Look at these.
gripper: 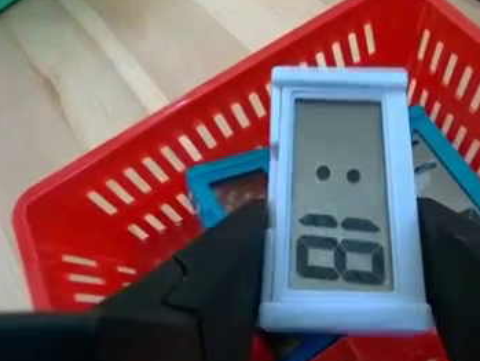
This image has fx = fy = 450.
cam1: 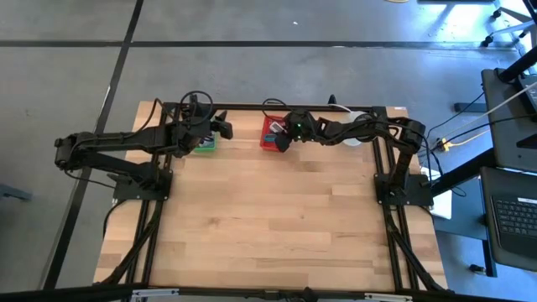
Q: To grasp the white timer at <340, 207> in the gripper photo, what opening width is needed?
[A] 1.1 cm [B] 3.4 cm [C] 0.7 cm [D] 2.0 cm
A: [B] 3.4 cm
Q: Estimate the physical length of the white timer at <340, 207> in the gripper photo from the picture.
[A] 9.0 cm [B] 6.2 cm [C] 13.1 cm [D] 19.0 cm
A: [B] 6.2 cm
